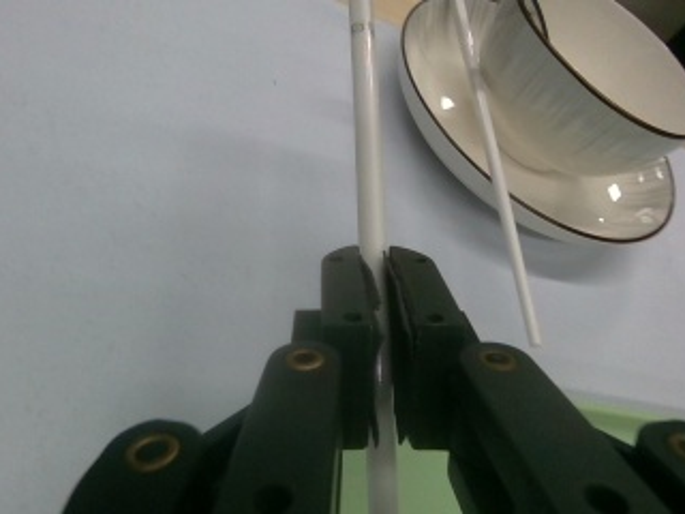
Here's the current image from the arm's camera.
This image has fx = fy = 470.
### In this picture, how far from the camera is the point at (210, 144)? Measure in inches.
Estimated at 7.7 inches.

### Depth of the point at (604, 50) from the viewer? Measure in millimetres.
267 millimetres from the camera.

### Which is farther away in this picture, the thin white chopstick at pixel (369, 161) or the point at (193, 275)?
That would be the point at (193, 275).

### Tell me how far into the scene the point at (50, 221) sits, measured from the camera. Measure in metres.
Somewhere near 0.153 metres.

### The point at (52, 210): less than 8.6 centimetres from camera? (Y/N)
N

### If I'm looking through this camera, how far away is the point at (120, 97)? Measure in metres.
I'd estimate 0.189 metres.

